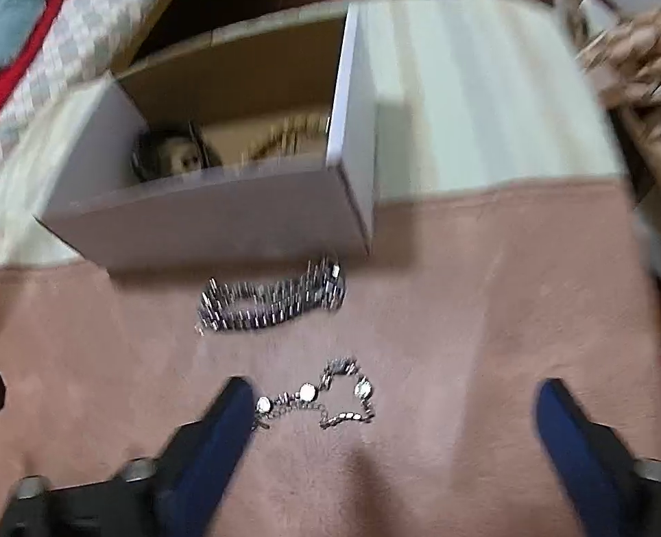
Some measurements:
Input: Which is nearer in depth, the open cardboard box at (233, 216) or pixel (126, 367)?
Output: the open cardboard box at (233, 216)
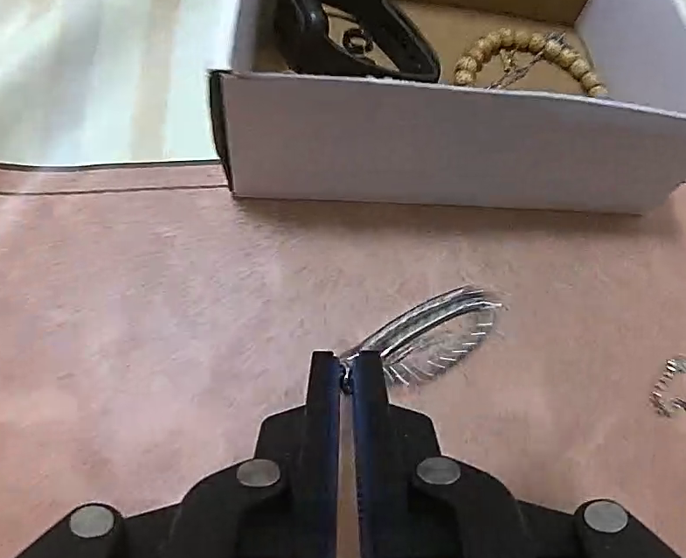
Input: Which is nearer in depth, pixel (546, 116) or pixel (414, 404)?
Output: pixel (546, 116)
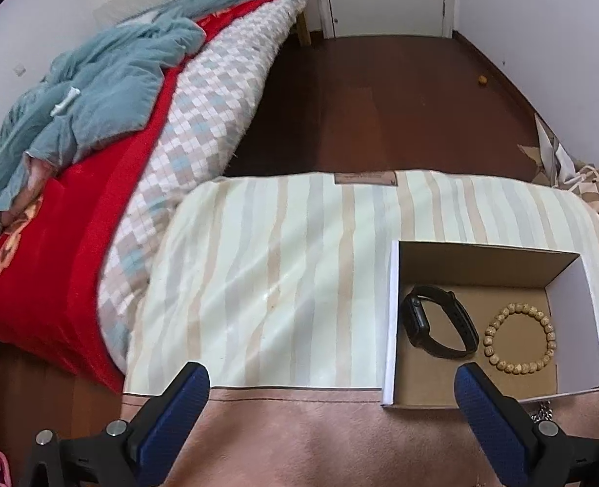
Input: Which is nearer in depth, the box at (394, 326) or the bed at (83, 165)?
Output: the box
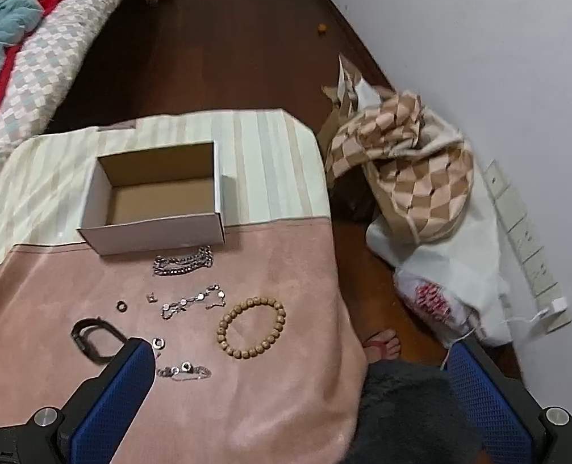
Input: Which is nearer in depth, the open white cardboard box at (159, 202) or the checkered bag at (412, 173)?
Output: the open white cardboard box
